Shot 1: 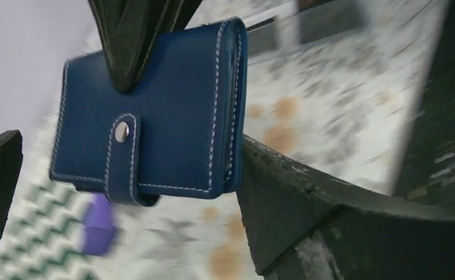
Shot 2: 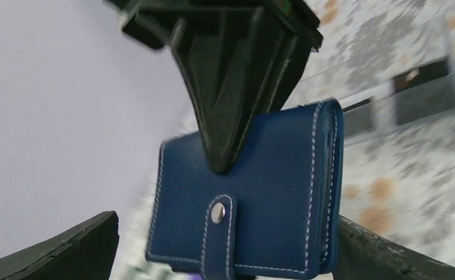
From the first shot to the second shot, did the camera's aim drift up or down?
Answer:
up
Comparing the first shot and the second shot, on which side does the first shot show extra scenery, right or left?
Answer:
right
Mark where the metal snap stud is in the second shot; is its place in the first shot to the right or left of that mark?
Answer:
left
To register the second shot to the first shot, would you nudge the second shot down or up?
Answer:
up
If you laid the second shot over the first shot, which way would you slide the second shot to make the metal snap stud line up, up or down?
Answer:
up
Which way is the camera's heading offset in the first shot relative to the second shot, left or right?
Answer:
right
